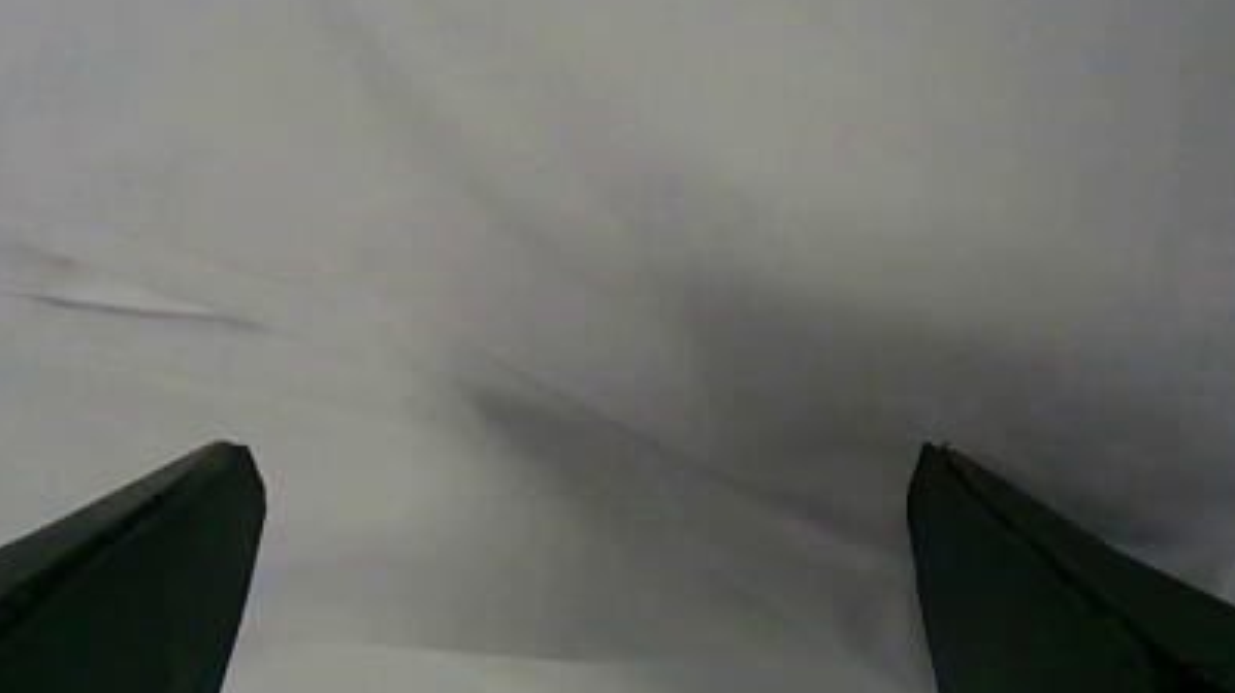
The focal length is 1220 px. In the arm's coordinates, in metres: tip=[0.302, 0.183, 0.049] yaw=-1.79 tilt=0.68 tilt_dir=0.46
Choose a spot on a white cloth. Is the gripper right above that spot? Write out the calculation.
White cloth: at (583, 150)
Spot straight below the gripper: (703, 375)
Offset right in the picture ≈ -0.019 m
Offset up in the picture ≈ 0.032 m
Picture right, in the arm's axes = (cos(yaw), sin(yaw)) = (cos(-1.79), sin(-1.79)) = (-0.217, -0.976)
Picture up, in the arm's axes = (-sin(yaw), cos(yaw)) = (0.976, -0.217)
Move = offset right · picture right + offset up · picture up = -0.019 · (-0.217, -0.976) + 0.032 · (0.976, -0.217) = (0.035, 0.012) m
New position = tip + move = (0.302, 0.183) + (0.035, 0.012) = (0.337, 0.195) m
Distance to move = √(0.035² + 0.012²) = 0.037 m
Lined up (within 0.02 m)? 0.037 ≥ 0.02, so no
